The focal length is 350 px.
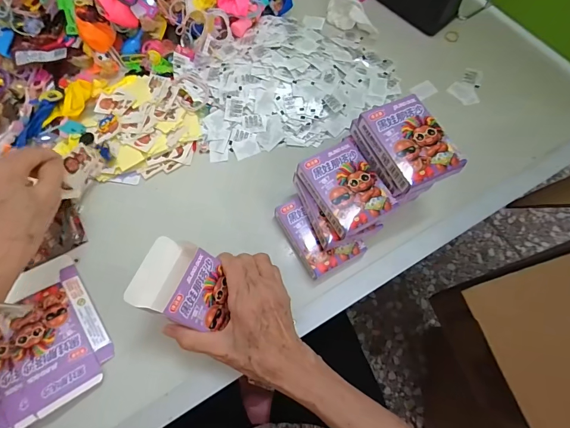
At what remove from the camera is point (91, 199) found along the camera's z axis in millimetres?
421

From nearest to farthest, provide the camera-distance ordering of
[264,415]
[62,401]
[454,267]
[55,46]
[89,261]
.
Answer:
[62,401] < [89,261] < [55,46] < [264,415] < [454,267]

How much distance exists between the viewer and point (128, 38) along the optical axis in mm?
486

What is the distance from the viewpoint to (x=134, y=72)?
47.7cm

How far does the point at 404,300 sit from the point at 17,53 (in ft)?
3.325

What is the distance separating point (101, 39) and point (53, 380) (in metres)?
0.418

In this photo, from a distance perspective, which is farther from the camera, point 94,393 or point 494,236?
point 494,236

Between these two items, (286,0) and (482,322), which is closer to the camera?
(482,322)

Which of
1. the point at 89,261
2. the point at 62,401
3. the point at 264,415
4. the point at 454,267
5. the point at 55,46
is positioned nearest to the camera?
the point at 62,401

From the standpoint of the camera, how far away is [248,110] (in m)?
0.455

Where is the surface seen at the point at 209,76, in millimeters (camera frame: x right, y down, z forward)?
(-103, -186, 472)

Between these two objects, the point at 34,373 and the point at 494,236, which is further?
the point at 494,236

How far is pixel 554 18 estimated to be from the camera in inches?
22.98

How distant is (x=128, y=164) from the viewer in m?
0.430

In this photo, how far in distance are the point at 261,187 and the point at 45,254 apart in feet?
0.874

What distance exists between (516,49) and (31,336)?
2.326 ft

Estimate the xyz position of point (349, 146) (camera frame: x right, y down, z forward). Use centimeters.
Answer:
(6.9, -7.2, 38.4)

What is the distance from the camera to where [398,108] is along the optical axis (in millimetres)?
369

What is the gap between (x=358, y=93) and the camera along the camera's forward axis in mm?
483

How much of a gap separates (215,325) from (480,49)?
20.31 inches

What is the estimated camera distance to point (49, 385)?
0.335 m

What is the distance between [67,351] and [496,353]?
16.77 inches

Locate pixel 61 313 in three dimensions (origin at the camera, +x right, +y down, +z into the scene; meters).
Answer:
(-0.241, 0.107, 0.367)
